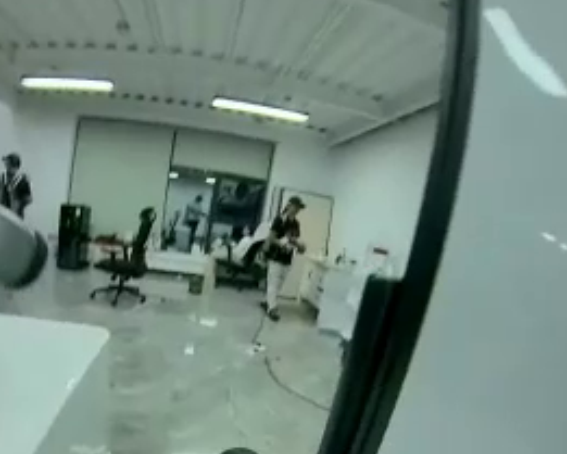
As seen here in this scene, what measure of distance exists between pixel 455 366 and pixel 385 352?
0.152ft

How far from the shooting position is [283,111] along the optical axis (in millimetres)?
4116

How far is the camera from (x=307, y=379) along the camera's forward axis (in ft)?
8.26

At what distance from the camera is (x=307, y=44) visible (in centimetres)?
312.5

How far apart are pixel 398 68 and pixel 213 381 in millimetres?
3358

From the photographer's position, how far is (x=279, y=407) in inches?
79.39

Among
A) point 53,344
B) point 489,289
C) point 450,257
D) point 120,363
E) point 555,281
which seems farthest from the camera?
point 120,363

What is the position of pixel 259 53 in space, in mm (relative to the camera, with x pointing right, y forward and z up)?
(-223, 3419, 1838)

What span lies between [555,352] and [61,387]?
4.180 ft

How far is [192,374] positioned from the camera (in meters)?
2.23

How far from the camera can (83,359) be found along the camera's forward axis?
1.13 meters

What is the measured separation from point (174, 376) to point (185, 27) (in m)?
3.15

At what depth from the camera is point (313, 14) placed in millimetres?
2614

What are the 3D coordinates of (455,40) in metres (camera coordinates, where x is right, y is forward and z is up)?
(0.088, 0.159, 0.100)

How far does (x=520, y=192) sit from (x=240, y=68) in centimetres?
408.7

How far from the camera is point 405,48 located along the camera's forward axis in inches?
112.31

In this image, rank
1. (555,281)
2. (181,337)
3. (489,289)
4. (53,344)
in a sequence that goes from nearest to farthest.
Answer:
(555,281) < (489,289) < (53,344) < (181,337)

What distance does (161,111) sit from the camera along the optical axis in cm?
461.4

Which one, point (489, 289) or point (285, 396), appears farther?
point (285, 396)

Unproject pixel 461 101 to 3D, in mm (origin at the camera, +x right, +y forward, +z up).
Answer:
(85, 153, 63)

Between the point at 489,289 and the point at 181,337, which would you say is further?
the point at 181,337

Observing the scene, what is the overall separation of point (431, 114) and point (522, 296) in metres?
3.98

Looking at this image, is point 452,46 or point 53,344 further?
point 53,344
